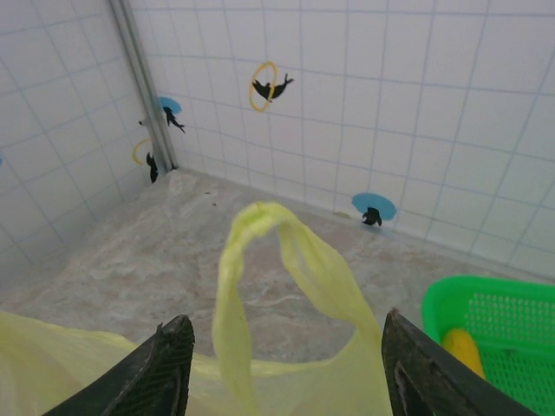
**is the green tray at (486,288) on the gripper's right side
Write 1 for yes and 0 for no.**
1

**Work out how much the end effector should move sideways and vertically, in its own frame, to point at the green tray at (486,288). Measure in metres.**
0.256 m to the right / 0.205 m down

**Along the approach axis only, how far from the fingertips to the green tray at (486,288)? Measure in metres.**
0.273 m

